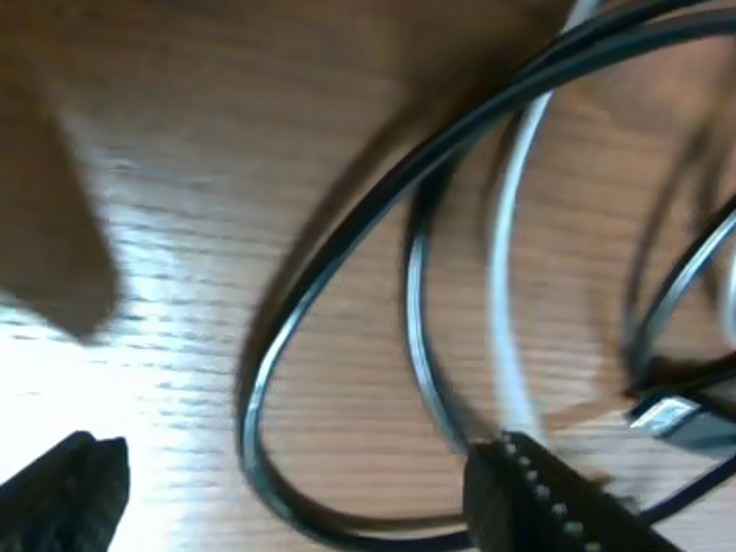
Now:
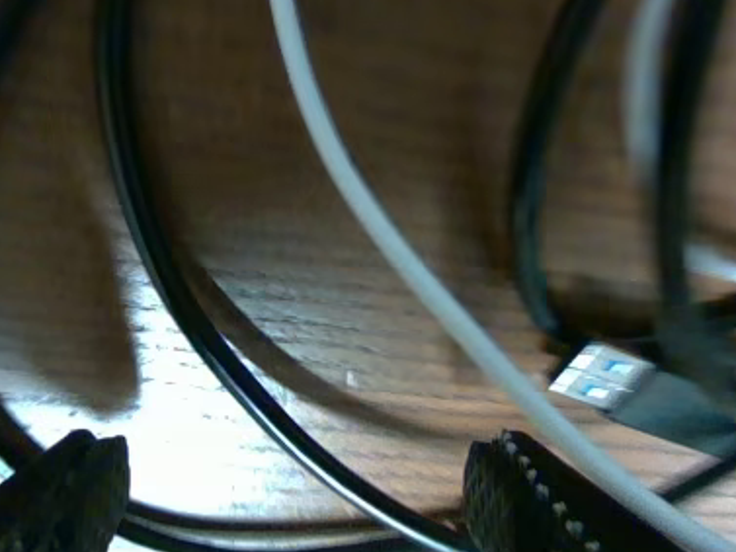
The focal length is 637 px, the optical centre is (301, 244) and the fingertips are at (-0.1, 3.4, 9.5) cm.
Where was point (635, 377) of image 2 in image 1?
[685, 414]
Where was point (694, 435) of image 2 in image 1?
[706, 448]
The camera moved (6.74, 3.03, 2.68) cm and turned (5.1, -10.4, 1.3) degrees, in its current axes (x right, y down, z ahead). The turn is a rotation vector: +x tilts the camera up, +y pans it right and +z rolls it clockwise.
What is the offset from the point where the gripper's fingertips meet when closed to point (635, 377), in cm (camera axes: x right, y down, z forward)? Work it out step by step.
Same point in image 1: (685, 414)
Lens distortion: small
With the camera's turn undone = (685, 414) rotated by (-5.1, 10.4, -1.3) degrees = (886, 495)
Disparity in x = 886 - 635 = 251 px
Pixels from centre = 886 - 301 = 585 px
Depth = (focal length * move right - pixels from centre * move ahead) / disparity = (637 * 6.74 - 585 * 2.68) / 251 = (4293.38 - 1567.8) / 251 = 2725.58 / 251 = 10.9 cm
Right of the camera = (x - centre x) * depth / focal length = (635 - 301) * 10.9 / 637 = 5.7 cm
Down from the camera = (y - centre y) * depth / focal length = (377 - 244) * 10.9 / 637 = 2.3 cm
From the fingertips = (right, down, depth) - fingertips = (5.7, 2.3, 10.9) - (-0.1, 3.4, 9.5) = (5.8, -1.1, 1.4) cm
Is that point where the fingertips would close? no
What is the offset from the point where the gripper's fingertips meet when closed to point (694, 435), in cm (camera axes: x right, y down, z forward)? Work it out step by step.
Same point in image 1: (706, 448)
Lens distortion: small
With the camera's turn undone = (706, 448) rotated by (-5.1, 10.4, -1.3) degrees = (919, 538)
Disparity in x = 919 - 694 = 225 px
Pixels from centre = 919 - 301 = 618 px
Depth = (focal length * move right - pixels from centre * move ahead) / disparity = (637 * 6.74 - 618 * 2.68) / 225 = (4293.38 - 1656.24) / 225 = 2637.14 / 225 = 11.7 cm
Right of the camera = (x - centre x) * depth / focal length = (694 - 301) * 11.7 / 637 = 7.2 cm
Down from the camera = (y - centre y) * depth / focal length = (435 - 244) * 11.7 / 637 = 3.5 cm
From the fingertips = (right, down, depth) - fingertips = (7.2, 3.5, 11.7) - (-0.1, 3.4, 9.5) = (7.3, 0.1, 2.2) cm
Is that point where the fingertips would close? no
